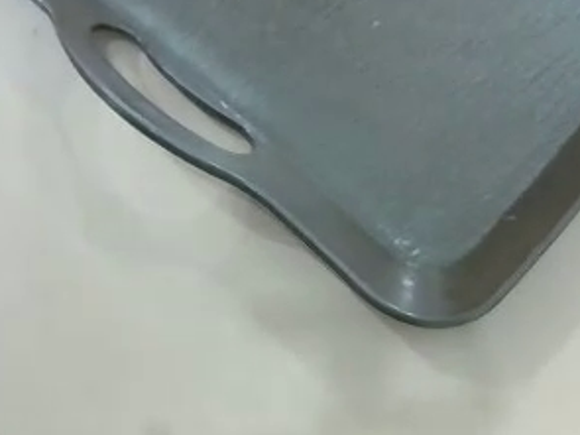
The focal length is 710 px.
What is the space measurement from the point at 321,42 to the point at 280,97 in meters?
0.029

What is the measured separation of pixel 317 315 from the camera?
0.871ft

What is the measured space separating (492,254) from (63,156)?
0.176 metres

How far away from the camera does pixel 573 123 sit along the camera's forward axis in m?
0.264

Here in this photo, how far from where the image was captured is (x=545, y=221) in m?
0.237

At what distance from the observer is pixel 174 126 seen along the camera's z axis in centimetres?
25.0

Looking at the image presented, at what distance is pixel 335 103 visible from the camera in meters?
0.276

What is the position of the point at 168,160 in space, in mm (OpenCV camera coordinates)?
(-49, -23, 285)

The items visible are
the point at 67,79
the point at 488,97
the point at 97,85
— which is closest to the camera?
the point at 97,85

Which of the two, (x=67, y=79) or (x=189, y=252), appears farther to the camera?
(x=67, y=79)

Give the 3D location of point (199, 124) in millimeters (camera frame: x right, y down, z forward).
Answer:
(-35, -37, 281)

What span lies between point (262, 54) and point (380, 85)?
49 millimetres

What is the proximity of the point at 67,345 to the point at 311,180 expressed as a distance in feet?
0.384

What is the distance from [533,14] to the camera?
0.902ft

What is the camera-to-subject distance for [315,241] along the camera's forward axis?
242 mm

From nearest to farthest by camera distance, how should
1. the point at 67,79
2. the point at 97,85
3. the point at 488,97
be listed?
the point at 97,85 → the point at 488,97 → the point at 67,79

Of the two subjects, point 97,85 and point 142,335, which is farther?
point 142,335

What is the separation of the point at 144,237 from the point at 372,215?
0.090 m

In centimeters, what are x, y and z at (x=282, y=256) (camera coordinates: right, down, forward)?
(-0.3, 1.5, 27.2)

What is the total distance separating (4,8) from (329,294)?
0.657 ft

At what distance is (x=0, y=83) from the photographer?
30.2cm

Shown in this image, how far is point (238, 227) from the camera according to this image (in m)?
0.276
